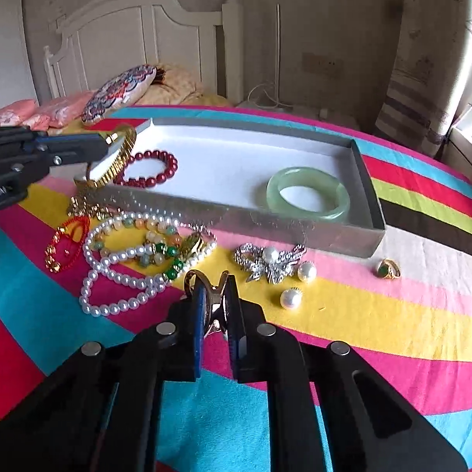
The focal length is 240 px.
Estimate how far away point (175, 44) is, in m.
0.90
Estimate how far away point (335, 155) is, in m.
0.27
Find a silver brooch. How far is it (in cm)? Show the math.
Location: (273, 263)
Edge pixels: (269, 282), (270, 246)
Apparent size = sqrt((270 - 269)**2 + (282 - 246)**2) = 36 px
Physical size ~ 2.5 cm
Depth = focal length * physical size / apparent size = 240 * 2.5 / 36 = 16.7 cm
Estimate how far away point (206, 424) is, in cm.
9.5
